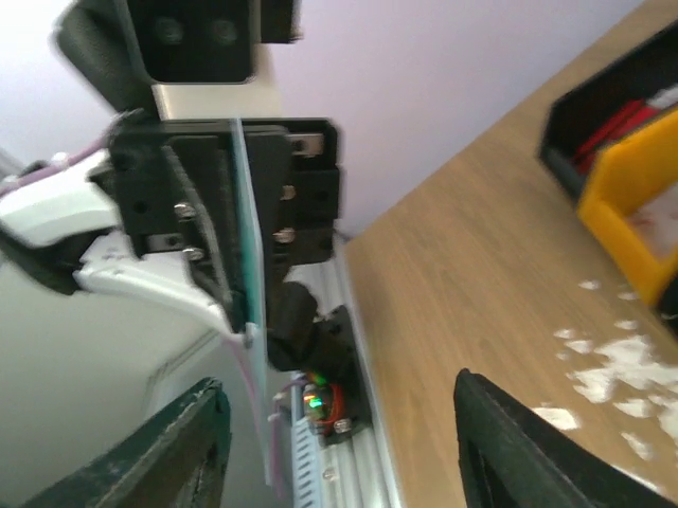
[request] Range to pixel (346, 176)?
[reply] roughly 71.4 centimeters
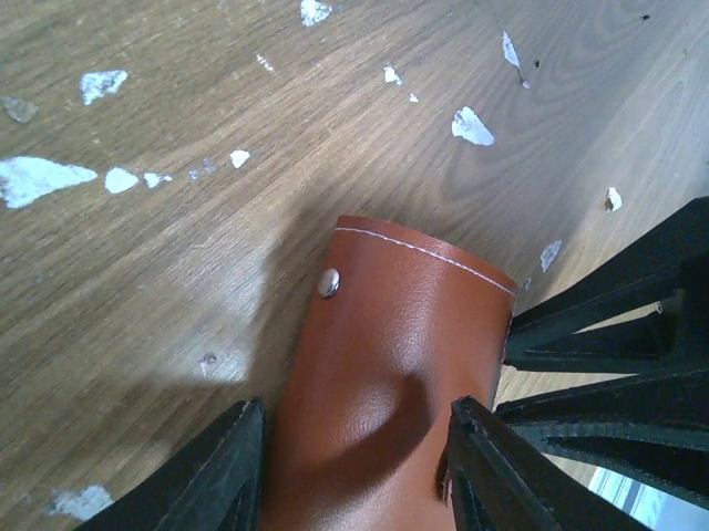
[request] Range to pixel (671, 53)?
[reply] roughly 24.6 centimeters
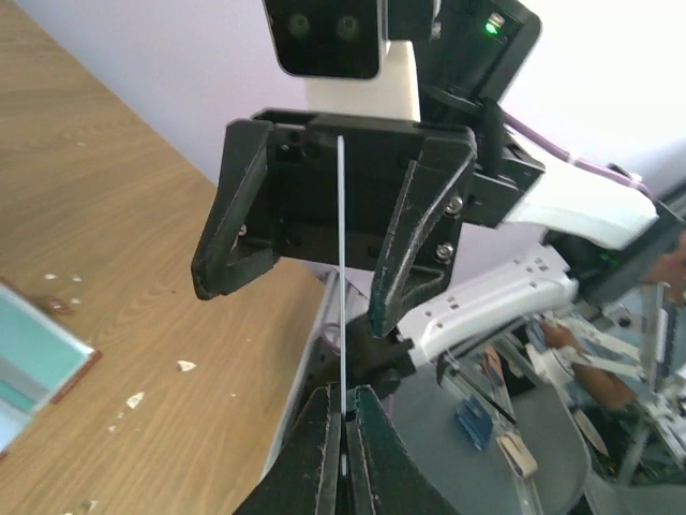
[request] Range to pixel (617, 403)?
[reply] roughly 169.5 centimeters
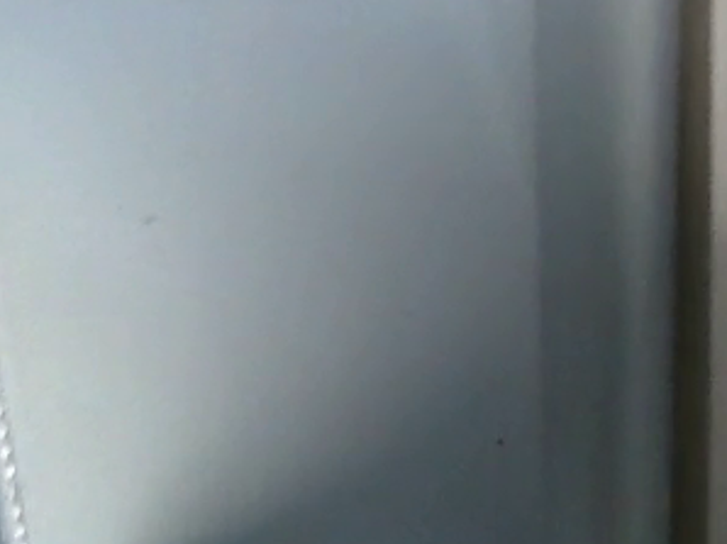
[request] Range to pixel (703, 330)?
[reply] roughly 8.5 centimeters
